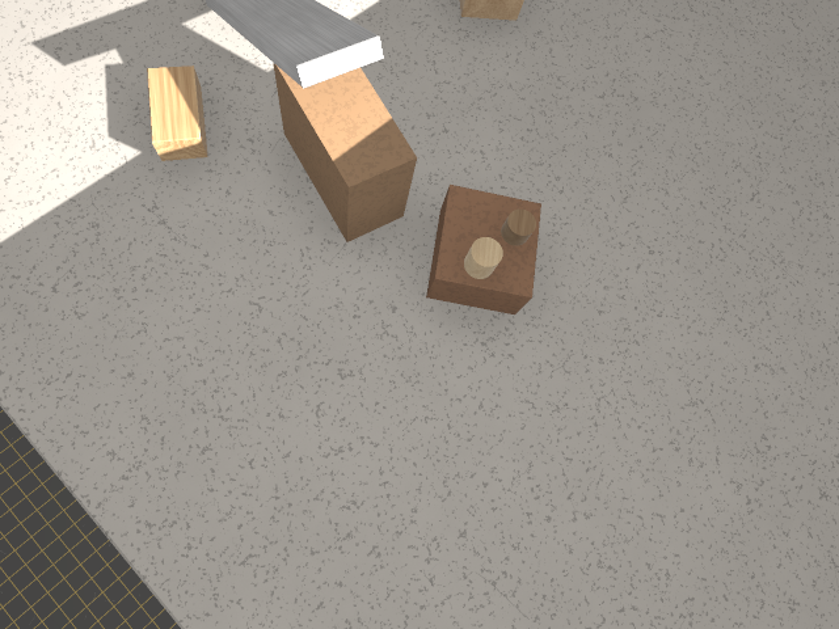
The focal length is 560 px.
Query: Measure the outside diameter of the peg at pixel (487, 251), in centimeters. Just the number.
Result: 2.1
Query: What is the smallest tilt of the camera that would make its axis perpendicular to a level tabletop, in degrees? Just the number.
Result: 19
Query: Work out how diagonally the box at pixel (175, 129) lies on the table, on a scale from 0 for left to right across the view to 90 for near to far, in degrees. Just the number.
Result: 79
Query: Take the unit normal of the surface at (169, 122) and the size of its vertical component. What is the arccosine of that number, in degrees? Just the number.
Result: 0
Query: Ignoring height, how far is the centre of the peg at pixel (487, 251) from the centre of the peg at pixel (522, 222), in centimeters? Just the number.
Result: 3.7
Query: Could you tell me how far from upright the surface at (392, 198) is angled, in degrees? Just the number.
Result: 0
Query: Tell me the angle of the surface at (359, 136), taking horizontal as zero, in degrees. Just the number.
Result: 0
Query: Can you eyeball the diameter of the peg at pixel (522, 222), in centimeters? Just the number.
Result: 2.0
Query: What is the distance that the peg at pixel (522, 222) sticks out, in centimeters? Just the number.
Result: 1.6
